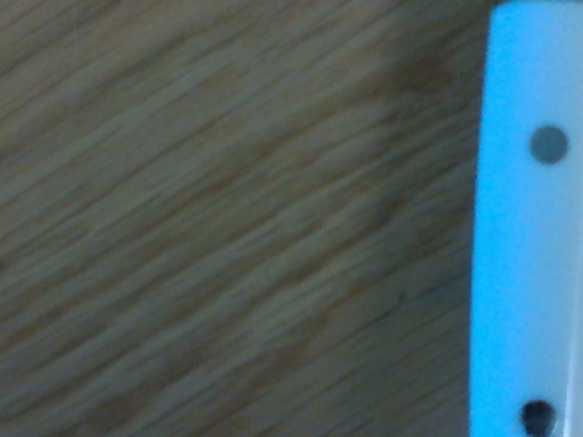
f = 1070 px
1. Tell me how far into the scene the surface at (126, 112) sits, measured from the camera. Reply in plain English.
Close to 0.152 meters.
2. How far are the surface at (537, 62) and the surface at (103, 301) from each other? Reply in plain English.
Best guess: 0.067 meters.
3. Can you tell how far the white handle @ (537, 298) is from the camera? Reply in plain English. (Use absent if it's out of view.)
About 0.133 meters.
